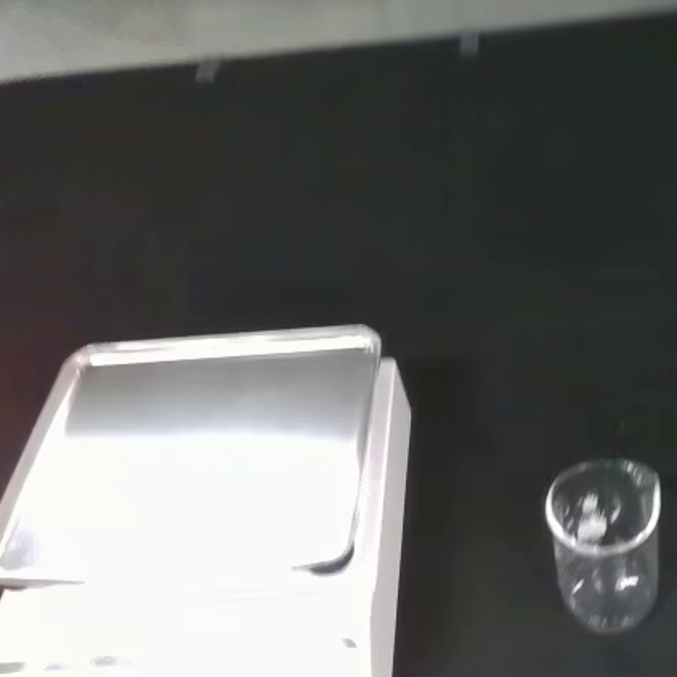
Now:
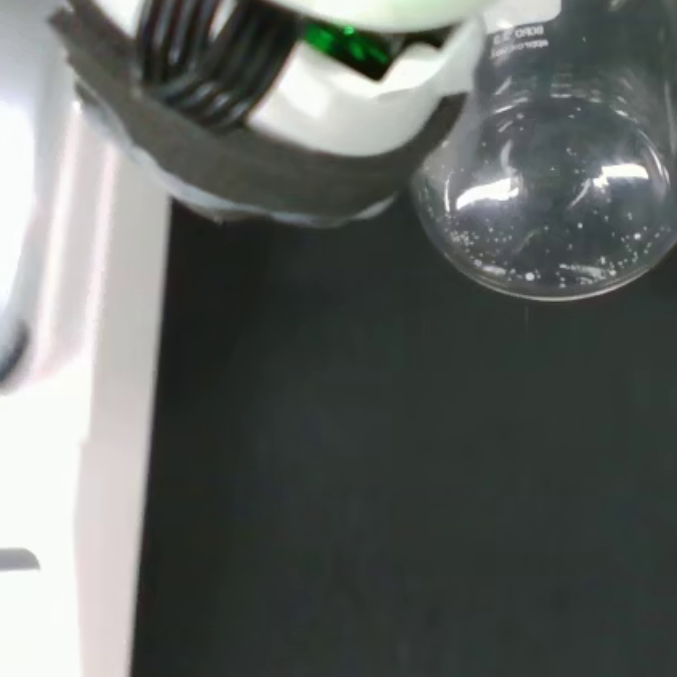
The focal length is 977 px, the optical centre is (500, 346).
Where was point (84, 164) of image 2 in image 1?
[372, 464]
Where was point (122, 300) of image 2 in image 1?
[388, 529]
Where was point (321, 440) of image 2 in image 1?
[485, 604]
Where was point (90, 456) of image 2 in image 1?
[377, 601]
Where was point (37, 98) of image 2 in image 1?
[354, 435]
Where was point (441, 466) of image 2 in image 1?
[550, 616]
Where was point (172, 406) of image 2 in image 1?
[408, 588]
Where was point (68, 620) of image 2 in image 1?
[369, 676]
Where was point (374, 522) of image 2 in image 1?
[514, 647]
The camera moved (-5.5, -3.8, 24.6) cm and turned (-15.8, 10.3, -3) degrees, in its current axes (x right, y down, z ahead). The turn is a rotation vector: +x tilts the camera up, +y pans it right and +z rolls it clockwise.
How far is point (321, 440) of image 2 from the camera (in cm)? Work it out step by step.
Same point in image 1: (485, 604)
Lens distortion: small
Without the rotation = (485, 604) rotated by (15.8, -10.3, 3) degrees = (303, 325)
Parallax in y = 325 - 440 = -115 px
Pixels from centre = 325 - 346 = -21 px
Depth = (focal length × move down - pixels from centre × move ahead) / parallax = (977 × (-3.8) - (-21) × 24.6) / (-115) = (-3712.6 - (-516.6)) / (-115) = -3196 / (-115) = 27.8 cm
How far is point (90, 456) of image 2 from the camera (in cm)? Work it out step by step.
Same point in image 1: (377, 601)
Lens distortion: small
Without the rotation = (377, 601) rotated by (15.8, -10.3, 3) degrees = (192, 319)
Parallax in y = 319 - 456 = -137 px
Pixels from centre = 319 - 346 = -27 px
Depth = (focal length × move down - pixels from centre × move ahead) / parallax = (977 × (-3.8) - (-27) × 24.6) / (-137) = (-3712.6 - (-664.2)) / (-137) = -3048.4 / (-137) = 22.3 cm
